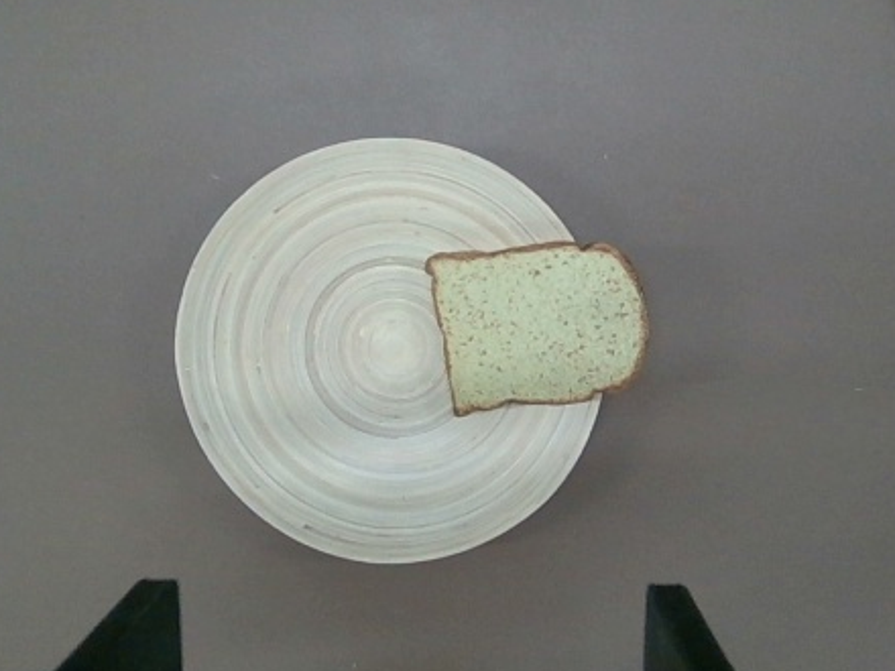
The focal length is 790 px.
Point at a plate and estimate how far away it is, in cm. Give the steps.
Position in the image: (308, 338)
Edge pixels: (346, 142), (417, 559)
Span in the image = √((417 − 346)² + (559 − 142)²) = 423 px
Real span ≈ 29.7 cm
Depth = focal length × real span / span in the image = 790 × 29.7 / 423 = 55.5 cm
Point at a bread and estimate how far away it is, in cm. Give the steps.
Position in the image: (544, 322)
Edge pixels: (445, 334), (645, 314)
Span in the image = √((645 − 445)² + (334 − 314)²) = 201 px
Real span ≈ 13.7 cm
Depth = focal length × real span / span in the image = 790 × 13.7 / 201 = 53.8 cm
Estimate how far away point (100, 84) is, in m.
0.557
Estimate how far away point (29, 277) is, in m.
0.574
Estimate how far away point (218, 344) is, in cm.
55.5
